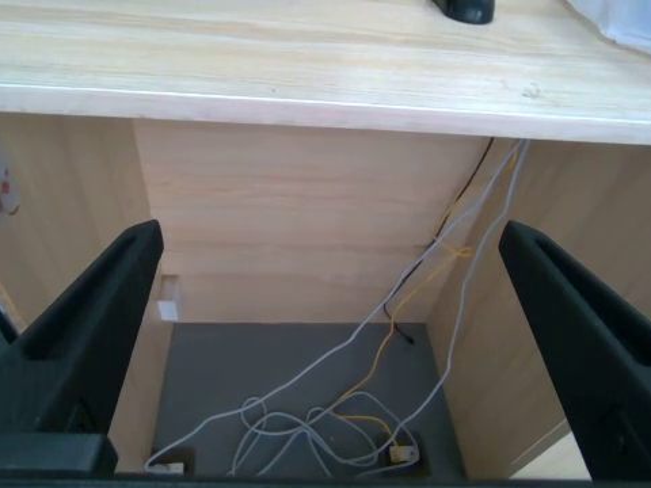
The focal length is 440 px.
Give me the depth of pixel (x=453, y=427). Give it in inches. Pixel (x=453, y=427) sits about 45.0 inches away.
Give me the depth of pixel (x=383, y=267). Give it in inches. Pixel (x=383, y=267) sits about 45.1 inches away.
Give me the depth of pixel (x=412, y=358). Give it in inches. Pixel (x=412, y=358) sits about 49.2 inches away.
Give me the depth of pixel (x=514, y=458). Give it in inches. Pixel (x=514, y=458) sits about 35.5 inches away.
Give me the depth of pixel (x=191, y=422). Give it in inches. Pixel (x=191, y=422) sits about 42.0 inches away.
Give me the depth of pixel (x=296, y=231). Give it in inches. Pixel (x=296, y=231) sits about 40.4 inches away.
